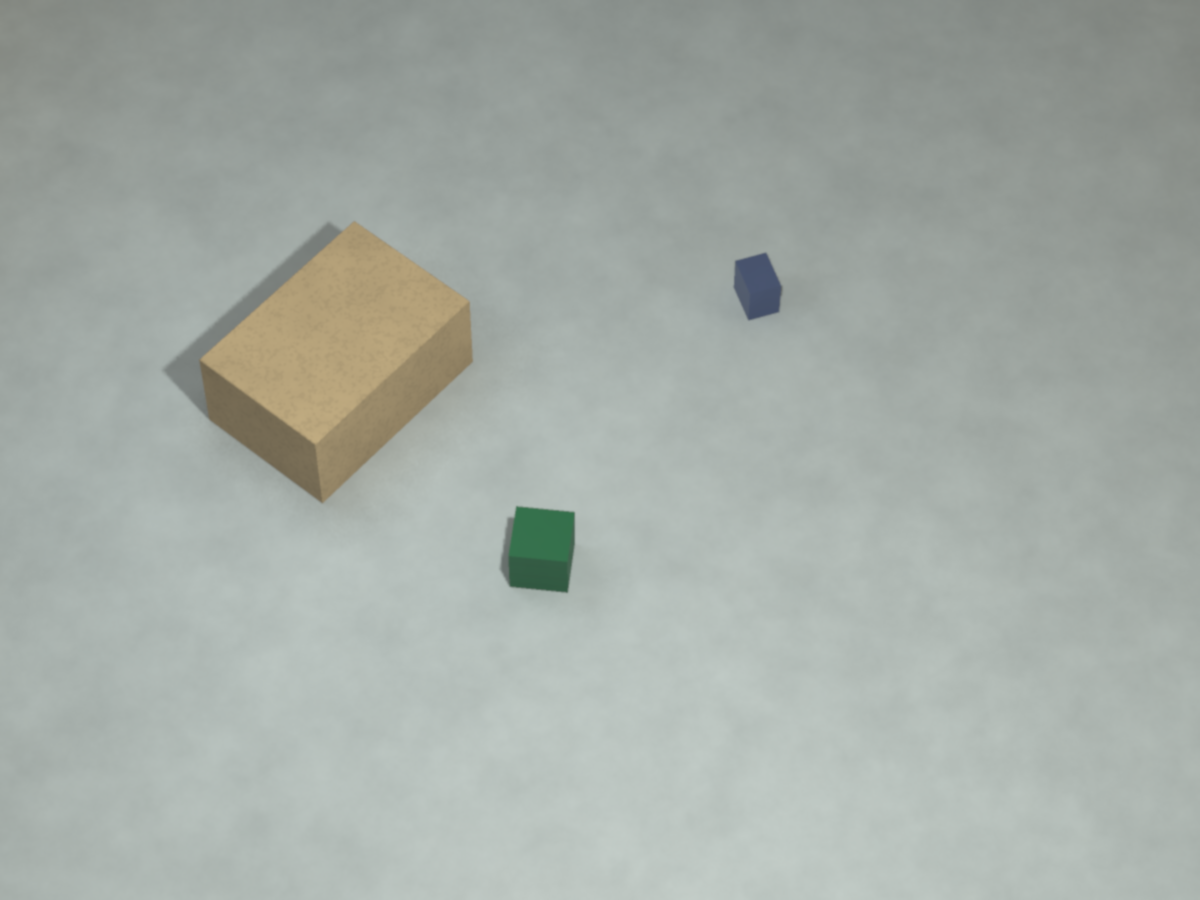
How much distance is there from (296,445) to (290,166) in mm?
370

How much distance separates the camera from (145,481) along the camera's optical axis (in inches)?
117.59

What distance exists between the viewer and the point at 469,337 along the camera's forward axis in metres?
3.023

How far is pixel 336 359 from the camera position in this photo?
2945mm

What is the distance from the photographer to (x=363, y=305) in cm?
297.7

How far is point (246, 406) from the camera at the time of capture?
2.943 metres

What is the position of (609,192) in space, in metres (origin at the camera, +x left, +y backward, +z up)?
(-0.009, -3.167, 0.241)

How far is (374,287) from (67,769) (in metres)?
0.506

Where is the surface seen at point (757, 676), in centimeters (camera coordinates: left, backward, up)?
(-13.4, -287.7, -19.3)

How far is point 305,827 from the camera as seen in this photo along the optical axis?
2797 mm

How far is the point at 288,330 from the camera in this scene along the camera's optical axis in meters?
2.962

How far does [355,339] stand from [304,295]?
6.7 cm

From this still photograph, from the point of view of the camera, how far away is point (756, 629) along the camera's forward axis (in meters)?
2.903

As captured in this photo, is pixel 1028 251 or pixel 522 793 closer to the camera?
pixel 522 793

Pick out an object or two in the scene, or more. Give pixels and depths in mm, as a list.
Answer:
- block [757,286]: 3055 mm
- box [337,361]: 2944 mm

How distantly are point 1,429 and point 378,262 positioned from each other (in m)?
0.369

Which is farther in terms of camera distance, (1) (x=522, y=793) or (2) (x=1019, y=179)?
(2) (x=1019, y=179)
